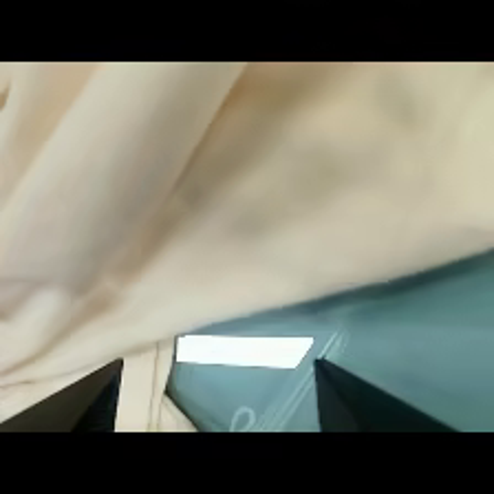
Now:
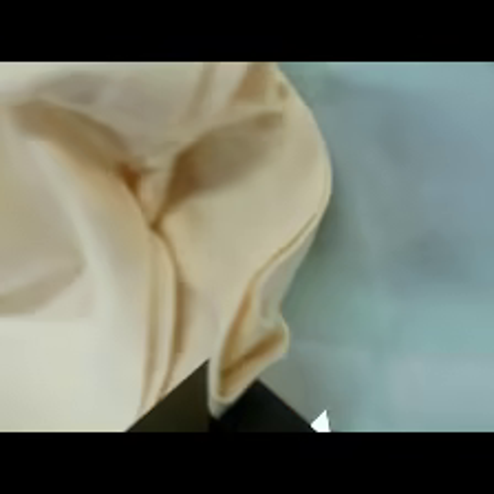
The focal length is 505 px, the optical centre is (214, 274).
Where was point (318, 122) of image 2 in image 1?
out of view
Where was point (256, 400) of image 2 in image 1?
on the gripper
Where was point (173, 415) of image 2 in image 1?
on the gripper
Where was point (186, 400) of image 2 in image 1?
on the gripper
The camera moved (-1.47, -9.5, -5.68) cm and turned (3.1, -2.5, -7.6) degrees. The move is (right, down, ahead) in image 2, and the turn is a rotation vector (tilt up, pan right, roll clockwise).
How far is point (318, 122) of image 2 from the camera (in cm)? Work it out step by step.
Match in image 1: out of view, so can't triangulate
Depth by eye ~ 16.4 cm
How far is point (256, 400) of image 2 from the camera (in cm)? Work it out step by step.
Match in image 1: it moves with the camera, so can't triangulate
Depth by eye ~ 15.2 cm
